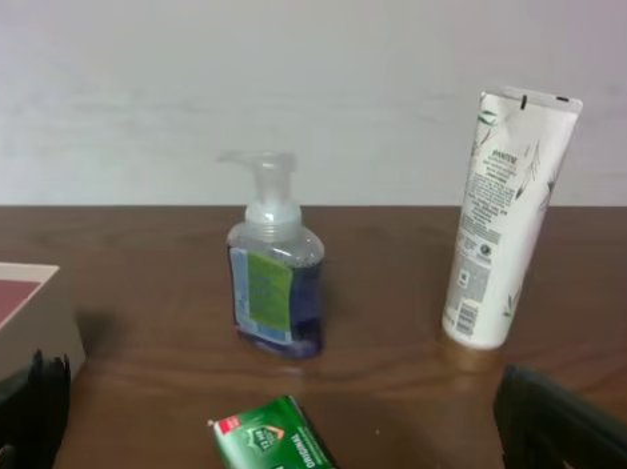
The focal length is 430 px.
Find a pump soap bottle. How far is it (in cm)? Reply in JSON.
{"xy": [276, 252], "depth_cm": 30.9}
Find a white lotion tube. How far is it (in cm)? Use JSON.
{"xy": [526, 119], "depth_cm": 25.5}
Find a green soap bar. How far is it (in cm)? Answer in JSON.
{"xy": [271, 448], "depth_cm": 24.9}
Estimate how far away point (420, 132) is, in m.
0.568
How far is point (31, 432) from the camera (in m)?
0.082
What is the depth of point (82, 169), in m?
0.616
